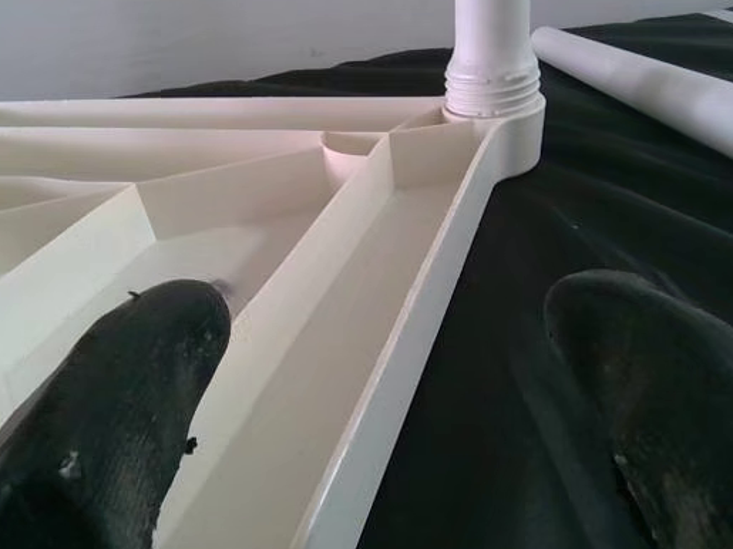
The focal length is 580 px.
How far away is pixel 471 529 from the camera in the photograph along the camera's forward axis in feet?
0.502

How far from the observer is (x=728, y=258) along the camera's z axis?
0.234m

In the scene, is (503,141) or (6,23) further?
(6,23)

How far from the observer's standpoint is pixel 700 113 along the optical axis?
0.296 metres

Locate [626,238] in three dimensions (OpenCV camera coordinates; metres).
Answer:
(0.114, -0.016, 0.256)

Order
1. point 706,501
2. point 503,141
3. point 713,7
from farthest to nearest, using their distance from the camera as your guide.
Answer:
point 713,7
point 503,141
point 706,501

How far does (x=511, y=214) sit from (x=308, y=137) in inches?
4.47

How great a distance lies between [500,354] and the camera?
204 mm

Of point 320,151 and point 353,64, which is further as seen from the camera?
point 353,64

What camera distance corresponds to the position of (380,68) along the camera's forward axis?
0.504 m

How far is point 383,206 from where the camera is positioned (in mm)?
289

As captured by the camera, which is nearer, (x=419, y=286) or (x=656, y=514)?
(x=656, y=514)

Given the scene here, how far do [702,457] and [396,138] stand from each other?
0.242m

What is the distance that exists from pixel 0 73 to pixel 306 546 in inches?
24.91

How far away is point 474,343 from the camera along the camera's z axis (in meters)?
0.209

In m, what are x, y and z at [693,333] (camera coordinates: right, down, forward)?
(0.041, 0.007, 0.074)

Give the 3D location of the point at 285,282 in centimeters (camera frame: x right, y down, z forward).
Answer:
(-3.2, 0.3, 22.3)

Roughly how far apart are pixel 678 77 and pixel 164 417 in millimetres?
340

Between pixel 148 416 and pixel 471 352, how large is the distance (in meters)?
0.150

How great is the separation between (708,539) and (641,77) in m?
0.336

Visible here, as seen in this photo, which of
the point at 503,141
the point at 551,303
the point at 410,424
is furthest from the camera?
the point at 503,141

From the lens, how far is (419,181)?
29.7 centimetres

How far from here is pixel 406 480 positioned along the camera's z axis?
0.166 meters
